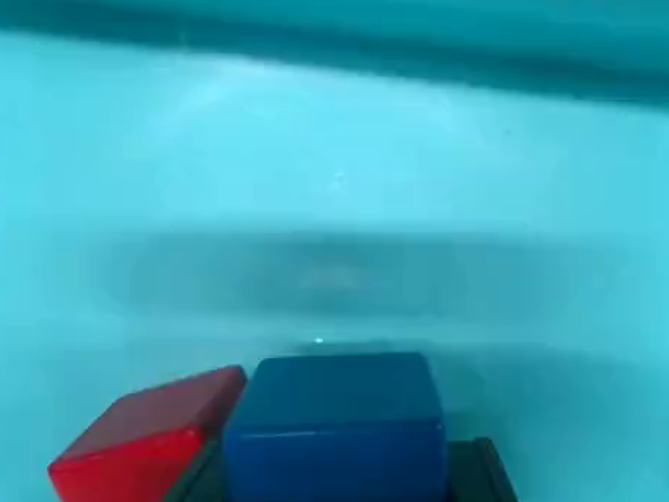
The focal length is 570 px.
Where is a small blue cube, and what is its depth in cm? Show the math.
Position in the image: (333, 445)
Opposite edges: (227, 490), (444, 482)
Span in the image = √((444 − 227)² + (490 − 482)²) = 217 px
True span ≈ 4.4 cm
Distance from the camera = focal length × true span ÷ span in the image = 570 × 4.4 ÷ 217 = 11.6 cm
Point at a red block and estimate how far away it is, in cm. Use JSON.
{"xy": [112, 477], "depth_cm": 15.5}
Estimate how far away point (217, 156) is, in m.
0.191
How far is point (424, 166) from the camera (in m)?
0.193
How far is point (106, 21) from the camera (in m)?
0.179
